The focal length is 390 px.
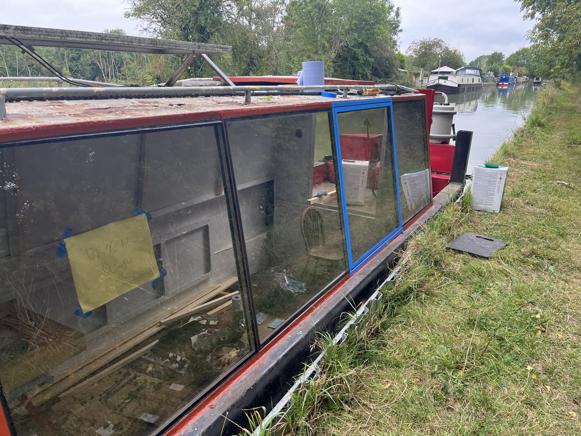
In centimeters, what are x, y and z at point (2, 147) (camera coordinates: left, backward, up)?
(79, -107, 19)

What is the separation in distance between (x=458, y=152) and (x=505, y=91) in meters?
53.1

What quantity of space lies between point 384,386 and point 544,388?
1.04 meters

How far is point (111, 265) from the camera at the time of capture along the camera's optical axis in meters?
1.58

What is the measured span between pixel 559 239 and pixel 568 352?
2.24 meters

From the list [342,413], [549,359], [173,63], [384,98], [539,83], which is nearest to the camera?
[342,413]

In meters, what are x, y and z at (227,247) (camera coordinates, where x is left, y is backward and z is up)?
(0.32, -1.94, -0.15)

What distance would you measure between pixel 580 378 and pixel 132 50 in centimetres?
337

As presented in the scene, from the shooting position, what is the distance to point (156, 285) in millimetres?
1849

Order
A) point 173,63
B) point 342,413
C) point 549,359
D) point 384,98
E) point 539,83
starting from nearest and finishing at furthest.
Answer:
point 342,413
point 549,359
point 384,98
point 173,63
point 539,83

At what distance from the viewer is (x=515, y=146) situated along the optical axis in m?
10.6

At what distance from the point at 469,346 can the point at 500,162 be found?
7.09 meters

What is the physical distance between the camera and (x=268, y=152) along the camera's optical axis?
273 centimetres

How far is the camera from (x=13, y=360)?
1427 mm

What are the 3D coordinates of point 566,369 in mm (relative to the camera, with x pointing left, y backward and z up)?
(-1884, -2639, -1032)

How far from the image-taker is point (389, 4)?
122ft

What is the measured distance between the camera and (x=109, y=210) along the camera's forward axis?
175 cm

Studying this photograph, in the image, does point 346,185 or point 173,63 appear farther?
point 173,63

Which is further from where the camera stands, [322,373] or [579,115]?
[579,115]

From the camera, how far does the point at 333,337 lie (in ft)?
8.12

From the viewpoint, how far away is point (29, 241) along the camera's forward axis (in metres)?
1.56

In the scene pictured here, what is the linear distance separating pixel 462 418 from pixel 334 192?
1598 mm

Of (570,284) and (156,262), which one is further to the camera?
(570,284)
